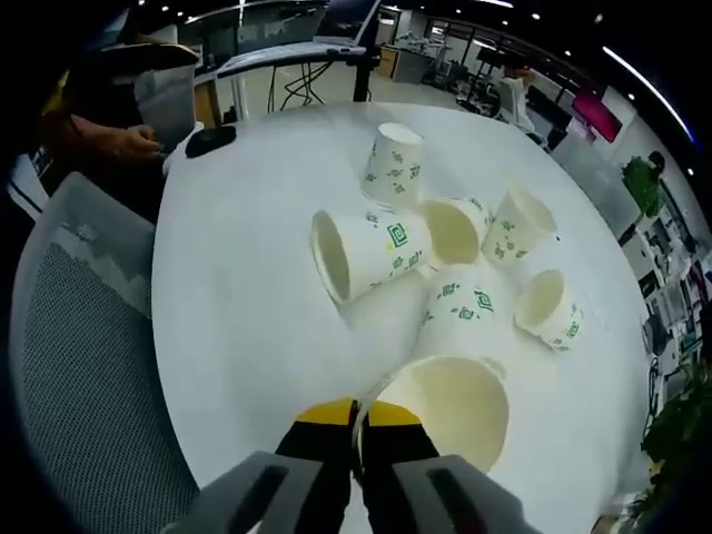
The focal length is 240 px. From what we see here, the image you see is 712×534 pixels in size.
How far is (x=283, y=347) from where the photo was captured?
7.01 inches

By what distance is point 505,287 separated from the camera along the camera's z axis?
0.237 meters

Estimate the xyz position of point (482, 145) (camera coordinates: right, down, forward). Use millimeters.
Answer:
(305, -341, 438)

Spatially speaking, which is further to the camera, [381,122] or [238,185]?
[381,122]

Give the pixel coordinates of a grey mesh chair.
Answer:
(78, 367)

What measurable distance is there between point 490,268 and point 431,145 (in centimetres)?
27.7

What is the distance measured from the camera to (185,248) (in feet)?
0.683

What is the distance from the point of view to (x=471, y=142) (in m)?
0.426

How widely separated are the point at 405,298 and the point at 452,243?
0.071m

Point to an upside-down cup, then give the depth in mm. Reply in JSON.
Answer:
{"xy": [395, 165], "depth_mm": 220}

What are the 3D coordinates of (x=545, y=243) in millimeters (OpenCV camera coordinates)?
(319, -71, 298)

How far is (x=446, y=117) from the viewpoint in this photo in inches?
19.45

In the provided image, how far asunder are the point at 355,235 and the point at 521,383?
0.222 meters

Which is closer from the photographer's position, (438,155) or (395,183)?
(395,183)

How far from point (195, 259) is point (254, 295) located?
87 millimetres

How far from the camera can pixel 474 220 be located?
18.5 cm

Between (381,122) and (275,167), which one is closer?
(275,167)

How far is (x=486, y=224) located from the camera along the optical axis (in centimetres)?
20.1

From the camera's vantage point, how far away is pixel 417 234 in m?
0.183
